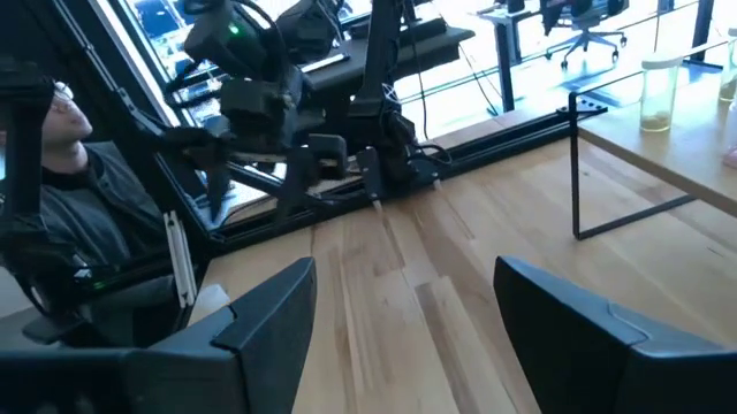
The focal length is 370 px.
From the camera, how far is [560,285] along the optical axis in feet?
0.276

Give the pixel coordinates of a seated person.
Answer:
(58, 230)

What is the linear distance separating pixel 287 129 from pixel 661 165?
32.8 centimetres

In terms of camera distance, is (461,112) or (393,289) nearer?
(393,289)

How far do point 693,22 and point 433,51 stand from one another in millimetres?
3293

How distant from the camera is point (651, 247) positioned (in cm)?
40.2

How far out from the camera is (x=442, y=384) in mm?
343

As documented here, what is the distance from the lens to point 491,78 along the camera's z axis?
130.99 inches

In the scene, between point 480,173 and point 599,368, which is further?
point 480,173

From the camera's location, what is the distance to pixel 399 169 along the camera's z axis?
0.630 metres

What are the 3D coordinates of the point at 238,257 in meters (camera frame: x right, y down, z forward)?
(-0.231, 0.085, 0.628)

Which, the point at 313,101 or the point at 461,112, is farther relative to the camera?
the point at 461,112

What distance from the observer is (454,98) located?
134.66 inches

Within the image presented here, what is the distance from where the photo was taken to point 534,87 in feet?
10.406

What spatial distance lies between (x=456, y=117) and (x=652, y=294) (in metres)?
2.888

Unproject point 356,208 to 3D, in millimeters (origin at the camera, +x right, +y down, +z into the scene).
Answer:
(-33, 3, 649)

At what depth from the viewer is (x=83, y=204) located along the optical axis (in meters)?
1.035

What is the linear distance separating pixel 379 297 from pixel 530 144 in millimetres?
393
